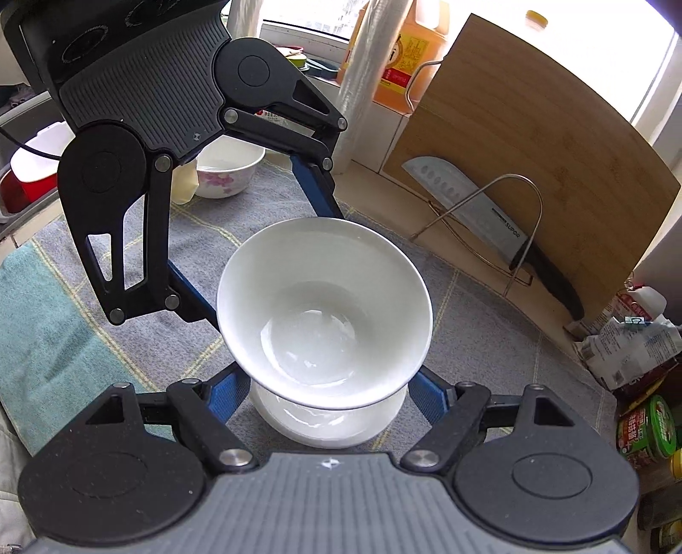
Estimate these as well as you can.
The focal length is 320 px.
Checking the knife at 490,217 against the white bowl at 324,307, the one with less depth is the white bowl.
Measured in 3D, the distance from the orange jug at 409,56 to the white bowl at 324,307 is 38.8cm.
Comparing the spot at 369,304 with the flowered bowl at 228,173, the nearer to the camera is the spot at 369,304.
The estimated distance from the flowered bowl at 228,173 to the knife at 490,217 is 29.7cm.
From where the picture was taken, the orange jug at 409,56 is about 34.0cm away.
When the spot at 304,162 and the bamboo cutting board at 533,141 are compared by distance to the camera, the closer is the spot at 304,162.
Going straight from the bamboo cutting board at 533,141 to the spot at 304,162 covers 29.6cm.
